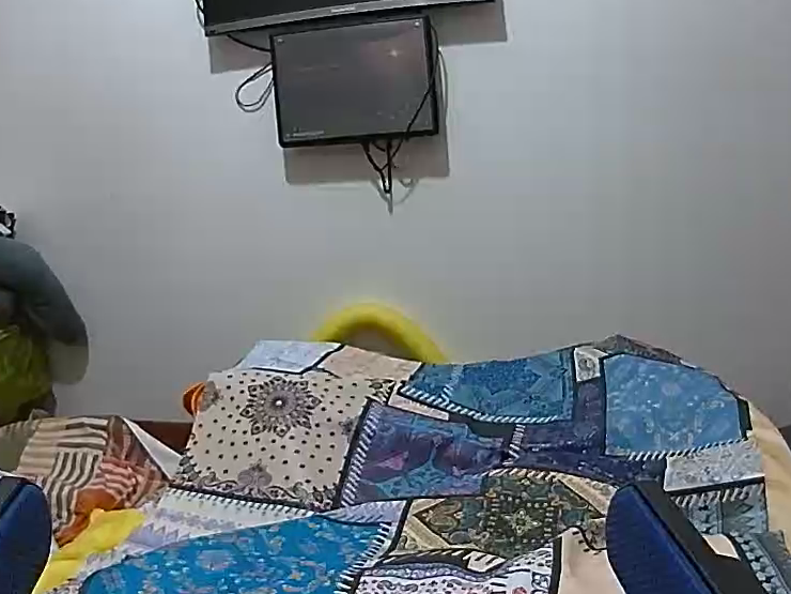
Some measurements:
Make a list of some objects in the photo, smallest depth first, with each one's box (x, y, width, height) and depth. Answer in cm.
small black monitor: [272, 15, 167, 132], 151.5 cm
yellow curved object: [314, 302, 133, 61], 169.2 cm

